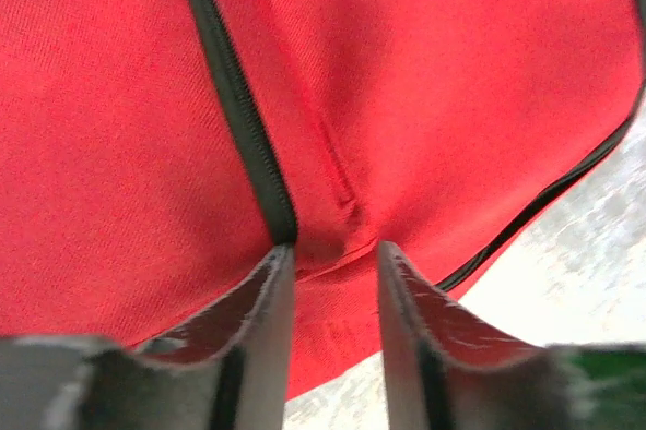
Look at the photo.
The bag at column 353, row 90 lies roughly 6.3 centimetres from the fingertips.
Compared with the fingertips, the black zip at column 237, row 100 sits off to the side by 3.3 centimetres left.
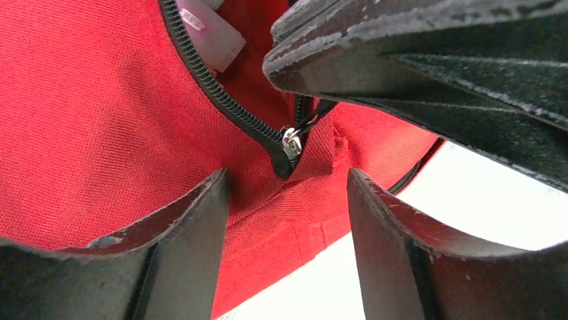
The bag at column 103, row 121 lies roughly 8.1 centimetres from the fingertips.
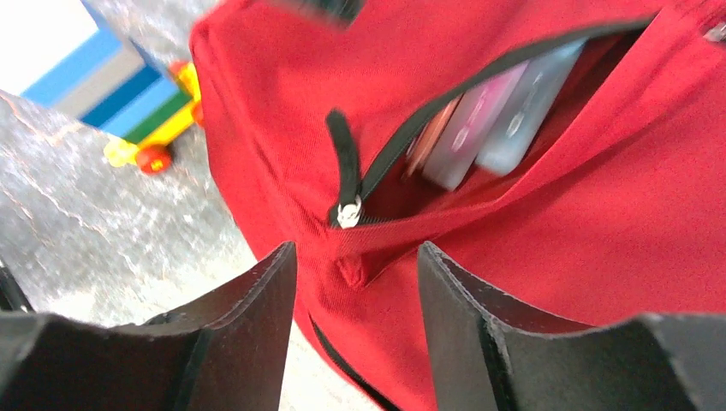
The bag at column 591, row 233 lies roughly 13.4 centimetres from the fingertips.
